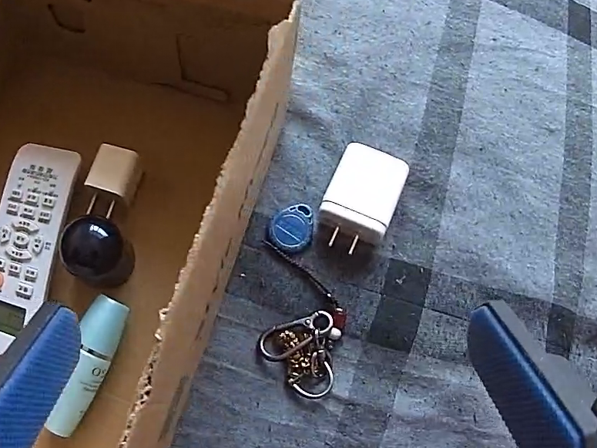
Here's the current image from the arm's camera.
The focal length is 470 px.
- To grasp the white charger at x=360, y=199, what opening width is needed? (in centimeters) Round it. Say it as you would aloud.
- Four centimetres
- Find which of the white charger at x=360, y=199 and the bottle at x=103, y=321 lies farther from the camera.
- The white charger
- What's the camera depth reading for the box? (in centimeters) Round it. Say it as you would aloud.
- Thirty-one centimetres
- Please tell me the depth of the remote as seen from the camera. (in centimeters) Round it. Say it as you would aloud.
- Twenty-six centimetres
